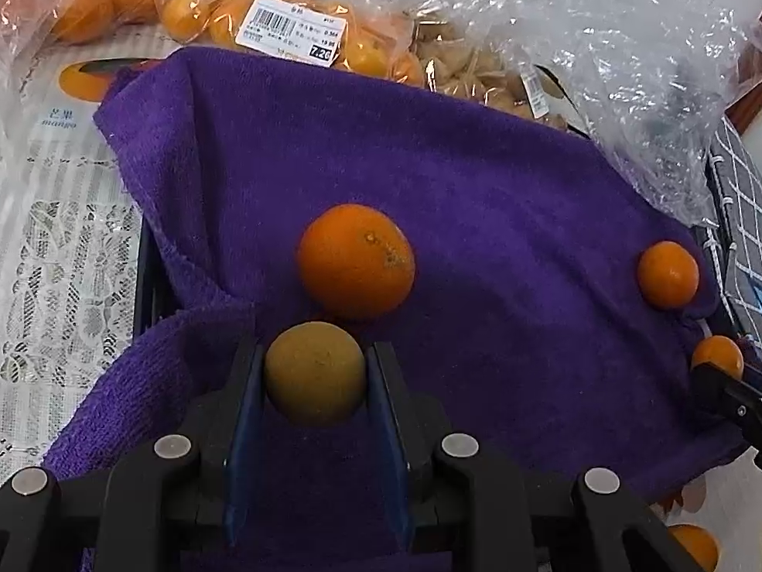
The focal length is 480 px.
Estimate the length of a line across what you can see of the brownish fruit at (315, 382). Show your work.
Actual size ≈ 2.5 cm
Edges: (315, 321), (315, 425)
Size in the image = 425 - 321 = 104 px
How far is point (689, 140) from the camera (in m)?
0.284
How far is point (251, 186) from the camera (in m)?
0.198
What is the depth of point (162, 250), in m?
0.134
